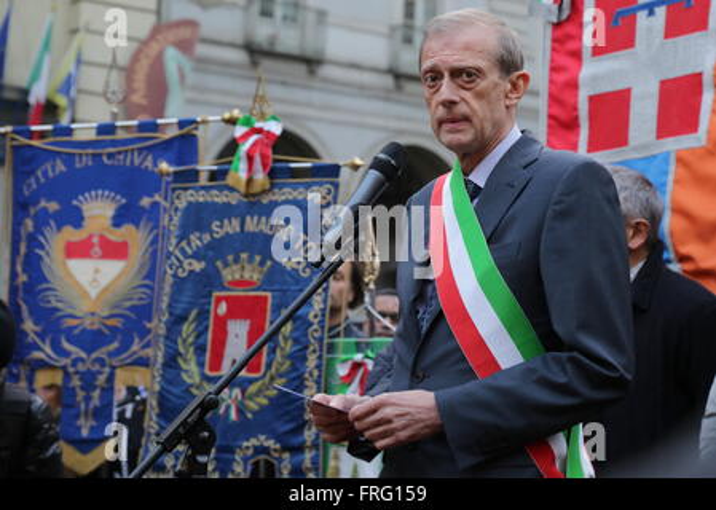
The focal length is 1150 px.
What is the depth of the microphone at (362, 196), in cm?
284.2
